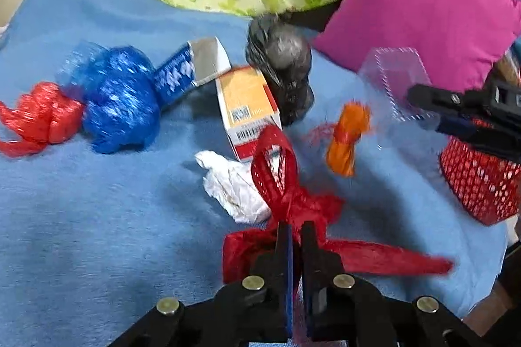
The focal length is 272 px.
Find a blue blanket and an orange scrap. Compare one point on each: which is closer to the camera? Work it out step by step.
Blue blanket: pixel (72, 254), depth ≈ 12.7 cm
Orange scrap: pixel (347, 137), depth ≈ 23.6 cm
Depths: 12.7 < 23.6
Answer: blue blanket
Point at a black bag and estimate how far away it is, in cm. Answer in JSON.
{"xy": [281, 64], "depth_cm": 24.0}
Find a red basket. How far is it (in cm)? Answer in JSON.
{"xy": [482, 186], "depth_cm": 31.4}
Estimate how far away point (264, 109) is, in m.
0.215
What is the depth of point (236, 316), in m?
0.063
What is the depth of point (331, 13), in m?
0.784
